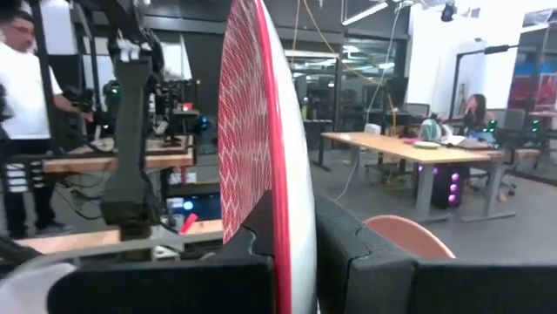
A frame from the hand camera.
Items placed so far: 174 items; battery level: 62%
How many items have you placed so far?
I have placed 174 items so far.

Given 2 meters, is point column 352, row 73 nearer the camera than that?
no

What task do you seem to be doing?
Holding or moving a thin, red-edged object

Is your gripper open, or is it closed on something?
It is closed on a thin object held upright between its black fingers.

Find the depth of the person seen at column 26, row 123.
Around 1.71 meters.

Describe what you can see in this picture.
Black gripper fingers hold a thin, red-and-white patterned object upright in a workshop-like room with robot equipment, wooden-topped desks and people in the background.

